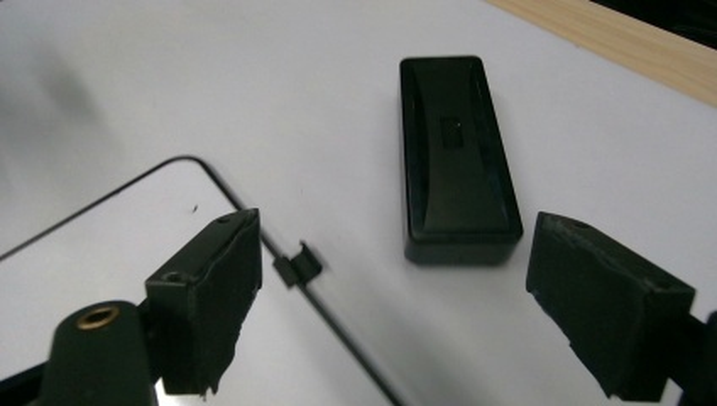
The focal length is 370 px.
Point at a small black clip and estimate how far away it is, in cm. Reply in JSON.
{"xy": [296, 268], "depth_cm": 17.7}
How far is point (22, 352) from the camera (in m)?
0.165
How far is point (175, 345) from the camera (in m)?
0.065
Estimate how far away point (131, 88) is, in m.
0.270
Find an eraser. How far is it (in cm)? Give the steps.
Location: (457, 156)
Edges: (405, 162), (505, 158)
Size in pixels = sqrt((505 - 405)**2 + (162 - 158)**2) = 100 px
Actual size ~ 4.7 cm
Distance from the camera = focal length * actual size / size in pixels = 370 * 4.7 / 100 = 17.4 cm
